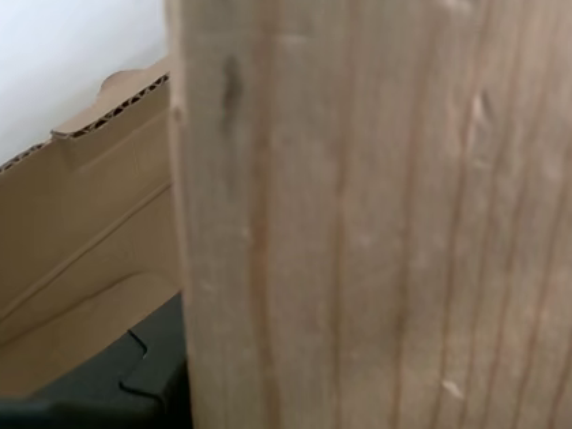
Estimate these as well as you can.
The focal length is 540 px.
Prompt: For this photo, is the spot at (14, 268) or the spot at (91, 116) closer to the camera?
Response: The spot at (91, 116) is nearer.

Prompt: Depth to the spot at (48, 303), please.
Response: The camera is 24.3 cm from the spot at (48, 303).

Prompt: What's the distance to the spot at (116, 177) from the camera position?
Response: I'd estimate 22.7 cm.

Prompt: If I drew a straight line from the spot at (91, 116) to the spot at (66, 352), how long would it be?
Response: My estimate is 11.9 cm.

